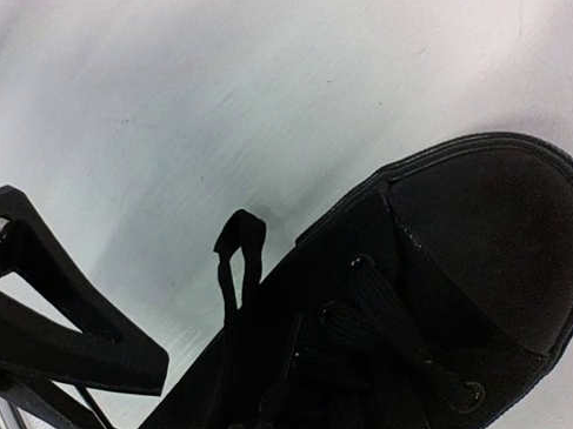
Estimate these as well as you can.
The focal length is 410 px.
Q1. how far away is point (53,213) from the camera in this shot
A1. approximately 230 mm

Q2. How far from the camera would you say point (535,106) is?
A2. approximately 133 mm

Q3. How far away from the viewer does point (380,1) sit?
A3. approximately 163 mm

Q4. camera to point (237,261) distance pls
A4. approximately 173 mm

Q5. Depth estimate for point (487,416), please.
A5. approximately 93 mm

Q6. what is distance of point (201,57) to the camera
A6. approximately 197 mm

